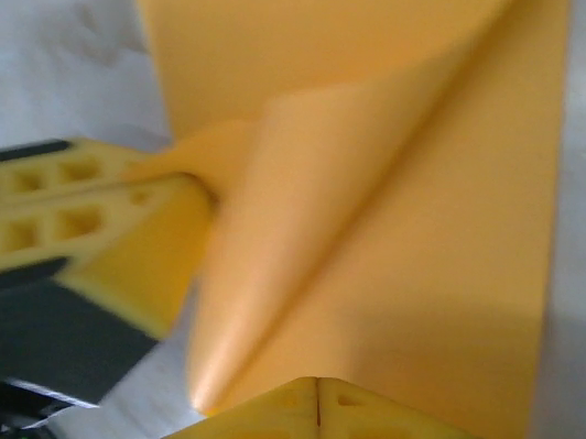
Q: Between the spot at <456, 276> and pixel <78, 103>, how far is it, in centimeters? Round it. Write numbers in words.
A: fifteen centimetres
Q: Can you tell how far pixel <508, 284> is from the camera, in centimeters? Round it. Write numbers in words.
A: seven centimetres
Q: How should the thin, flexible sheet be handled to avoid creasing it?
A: Grip it lightly near its edge and move it slowly so that it bends without creasing.
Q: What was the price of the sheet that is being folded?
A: The photo cannot show its price.
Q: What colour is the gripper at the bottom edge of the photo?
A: Yellow.
